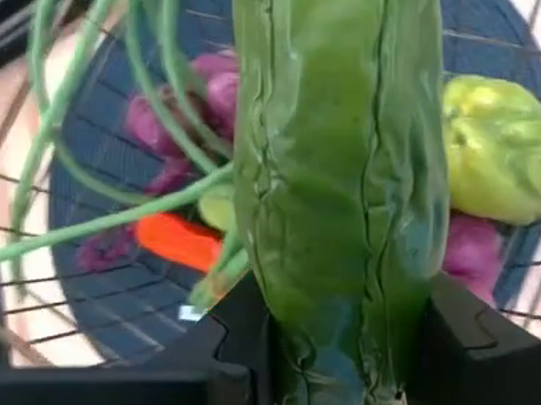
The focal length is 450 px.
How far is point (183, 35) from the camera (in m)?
0.37
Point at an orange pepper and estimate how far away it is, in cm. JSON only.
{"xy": [177, 238], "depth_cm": 29.0}
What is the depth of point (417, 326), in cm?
7.8
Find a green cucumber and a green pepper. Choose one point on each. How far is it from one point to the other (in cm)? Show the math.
Green cucumber: pixel (336, 129), depth ≈ 6.4 cm
Green pepper: pixel (501, 149), depth ≈ 17.1 cm
Offset across the image ≈ 7.7 cm
Depth offset = 17.1 − 6.4 = 10.7 cm
Total distance = √(offset across the image² + depth offset²) = √(7.7² + 10.7²) = 13.2 cm
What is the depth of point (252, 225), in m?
0.07
